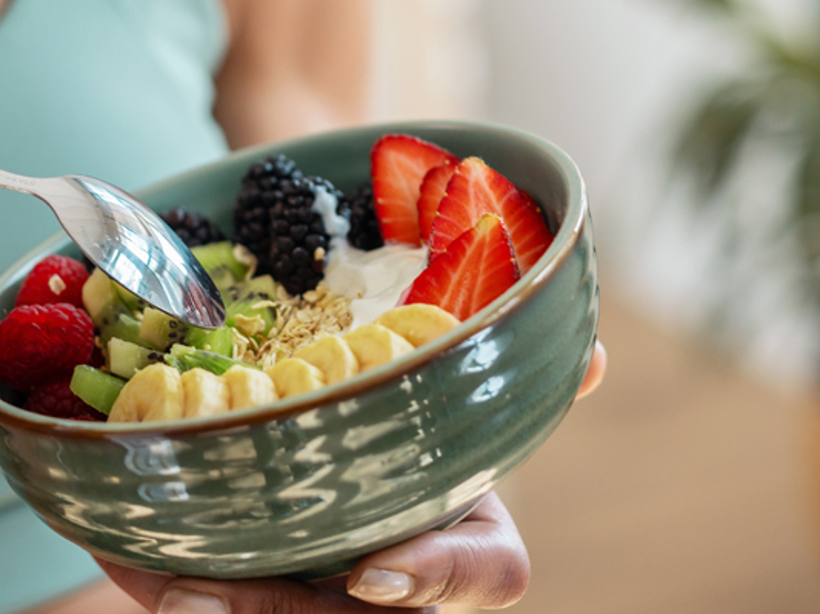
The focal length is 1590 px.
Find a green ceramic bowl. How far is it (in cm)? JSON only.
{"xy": [326, 433], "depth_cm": 34.9}
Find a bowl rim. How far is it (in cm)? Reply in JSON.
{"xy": [331, 391], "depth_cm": 34.5}
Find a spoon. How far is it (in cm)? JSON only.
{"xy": [71, 196], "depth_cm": 41.6}
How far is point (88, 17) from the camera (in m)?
0.616
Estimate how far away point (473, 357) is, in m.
0.353
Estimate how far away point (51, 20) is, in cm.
60.1
